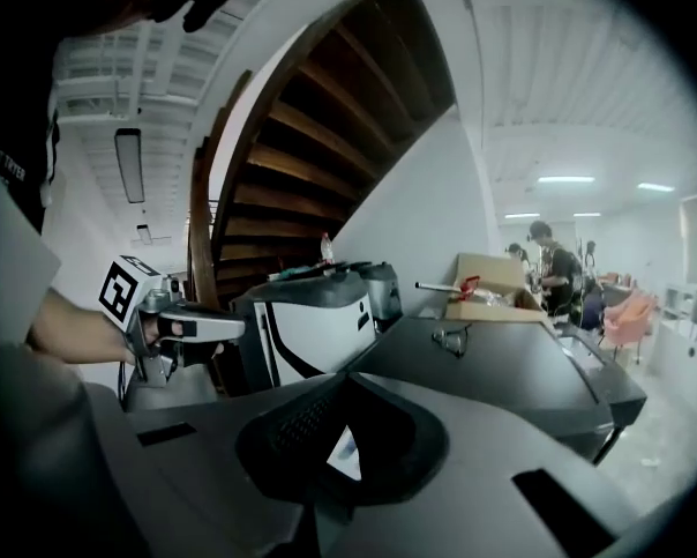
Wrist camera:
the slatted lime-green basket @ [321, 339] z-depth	not in frame
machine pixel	[503, 370]
